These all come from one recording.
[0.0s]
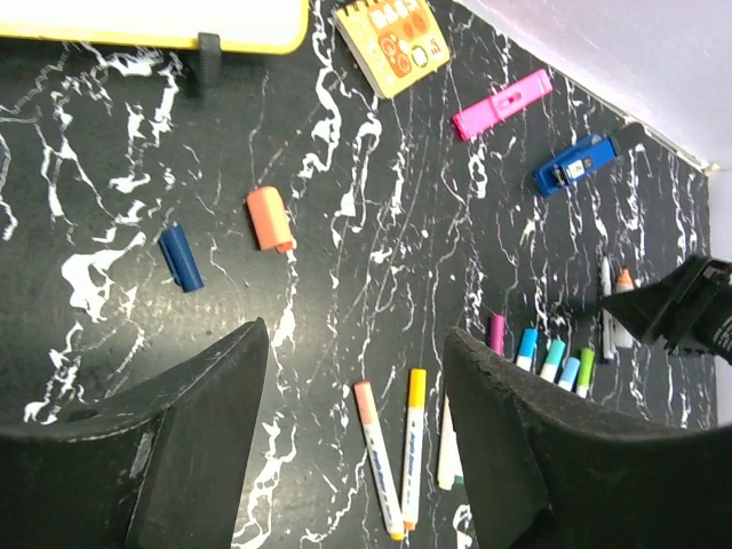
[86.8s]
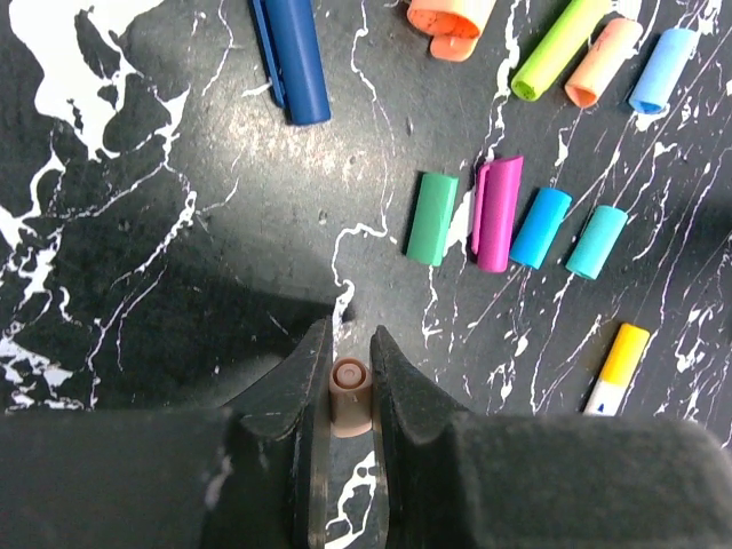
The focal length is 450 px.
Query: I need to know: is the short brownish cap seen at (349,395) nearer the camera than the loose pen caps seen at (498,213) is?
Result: yes
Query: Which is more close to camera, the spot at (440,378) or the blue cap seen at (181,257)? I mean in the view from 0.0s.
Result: the blue cap seen at (181,257)
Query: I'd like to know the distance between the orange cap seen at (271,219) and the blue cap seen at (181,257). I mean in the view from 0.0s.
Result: 63 millimetres
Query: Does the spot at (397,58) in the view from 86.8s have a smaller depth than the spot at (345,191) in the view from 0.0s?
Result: yes
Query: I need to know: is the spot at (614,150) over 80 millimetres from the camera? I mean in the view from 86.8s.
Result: yes
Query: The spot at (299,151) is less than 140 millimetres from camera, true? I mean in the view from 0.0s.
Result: no
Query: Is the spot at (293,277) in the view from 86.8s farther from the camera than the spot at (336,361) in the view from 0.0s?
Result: no
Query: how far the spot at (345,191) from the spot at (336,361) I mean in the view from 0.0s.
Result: 133 millimetres
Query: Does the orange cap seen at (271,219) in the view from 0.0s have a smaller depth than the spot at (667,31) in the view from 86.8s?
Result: no
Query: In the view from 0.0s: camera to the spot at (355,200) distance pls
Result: 360 millimetres
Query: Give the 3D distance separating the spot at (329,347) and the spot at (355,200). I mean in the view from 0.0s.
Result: 118 millimetres
